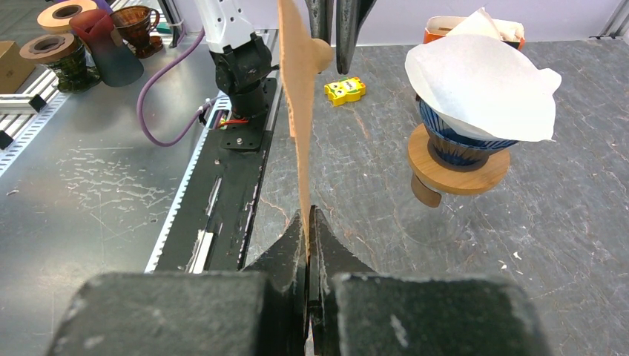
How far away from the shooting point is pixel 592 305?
363 mm

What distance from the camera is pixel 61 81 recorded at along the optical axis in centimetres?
68.5

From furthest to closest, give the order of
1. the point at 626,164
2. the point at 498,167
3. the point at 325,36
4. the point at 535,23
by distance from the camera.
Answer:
the point at 535,23 → the point at 626,164 → the point at 498,167 → the point at 325,36

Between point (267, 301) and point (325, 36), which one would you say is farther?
point (325, 36)

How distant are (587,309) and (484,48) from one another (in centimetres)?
32.5

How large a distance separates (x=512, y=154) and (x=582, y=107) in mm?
185

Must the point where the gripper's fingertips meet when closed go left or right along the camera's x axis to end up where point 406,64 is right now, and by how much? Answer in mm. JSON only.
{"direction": "right", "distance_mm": 84}

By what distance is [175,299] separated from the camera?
0.105 ft

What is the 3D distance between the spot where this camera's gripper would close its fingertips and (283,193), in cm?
34.6

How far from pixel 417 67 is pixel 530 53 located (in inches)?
21.88

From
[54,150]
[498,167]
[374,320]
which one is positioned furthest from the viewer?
[54,150]

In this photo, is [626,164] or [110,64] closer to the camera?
[626,164]

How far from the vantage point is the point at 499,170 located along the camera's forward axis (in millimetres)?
310

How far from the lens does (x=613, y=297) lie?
366mm

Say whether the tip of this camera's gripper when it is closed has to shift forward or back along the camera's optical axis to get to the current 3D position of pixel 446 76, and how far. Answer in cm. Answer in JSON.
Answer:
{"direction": "forward", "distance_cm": 11.1}

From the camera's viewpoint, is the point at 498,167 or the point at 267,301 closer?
the point at 267,301

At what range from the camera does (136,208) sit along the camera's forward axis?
0.494m

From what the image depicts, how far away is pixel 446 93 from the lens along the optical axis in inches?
9.92

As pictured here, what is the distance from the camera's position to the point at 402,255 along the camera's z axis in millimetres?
417

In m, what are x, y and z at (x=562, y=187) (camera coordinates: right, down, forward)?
(0.361, 0.012, 0.460)

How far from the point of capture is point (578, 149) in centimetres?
50.0

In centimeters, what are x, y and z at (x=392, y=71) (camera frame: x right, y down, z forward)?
(16.3, -22.1, 65.8)

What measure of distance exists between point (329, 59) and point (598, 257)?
1.489ft

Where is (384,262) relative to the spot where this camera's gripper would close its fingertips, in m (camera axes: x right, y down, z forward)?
(0.094, 0.091, 0.264)

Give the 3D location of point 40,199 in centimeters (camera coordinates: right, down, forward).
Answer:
(-44.7, 3.3, 52.1)

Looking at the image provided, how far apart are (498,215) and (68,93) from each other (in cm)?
87.3

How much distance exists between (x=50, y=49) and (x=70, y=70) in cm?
4.7
